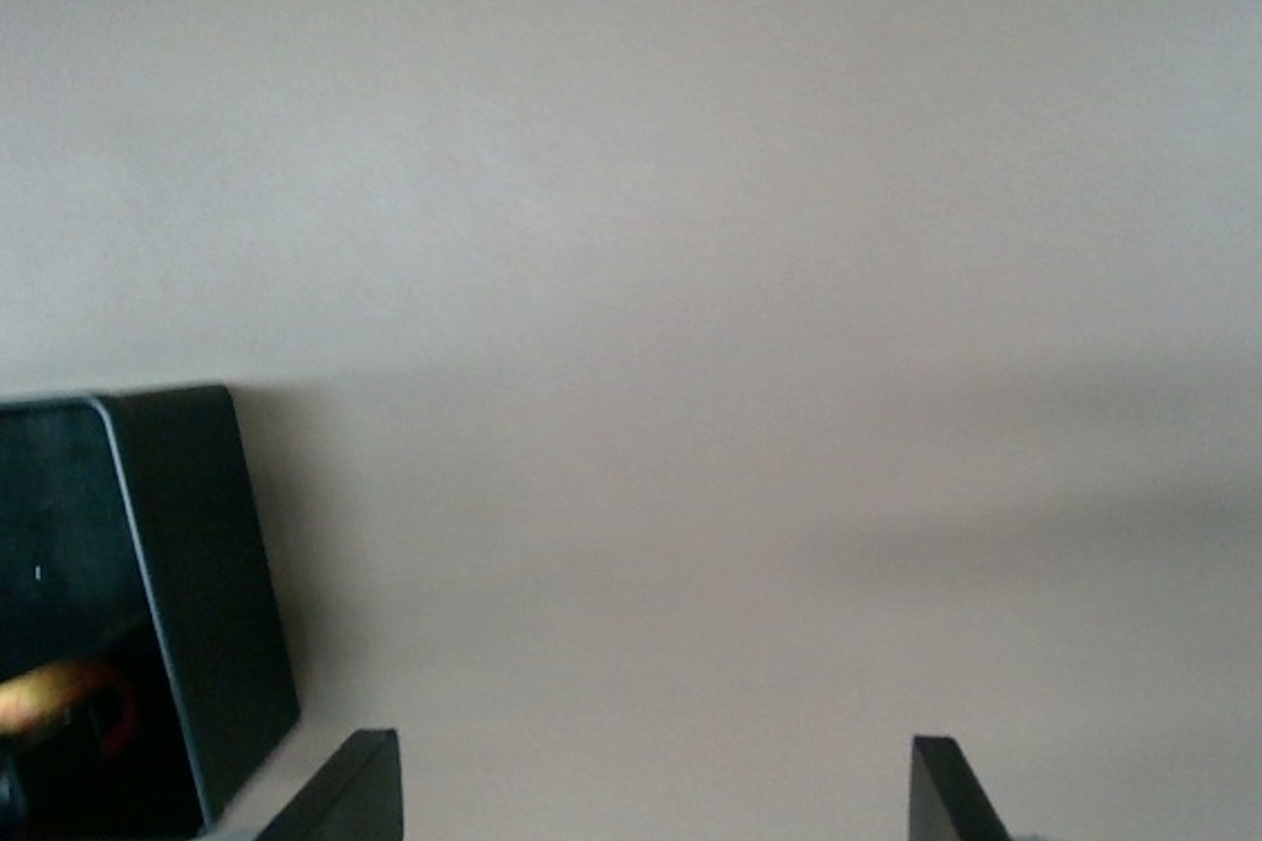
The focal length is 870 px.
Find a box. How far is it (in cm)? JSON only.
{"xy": [146, 678], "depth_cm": 51.9}
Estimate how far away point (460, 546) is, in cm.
50.6
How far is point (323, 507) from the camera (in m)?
0.51
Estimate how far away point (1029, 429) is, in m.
0.46
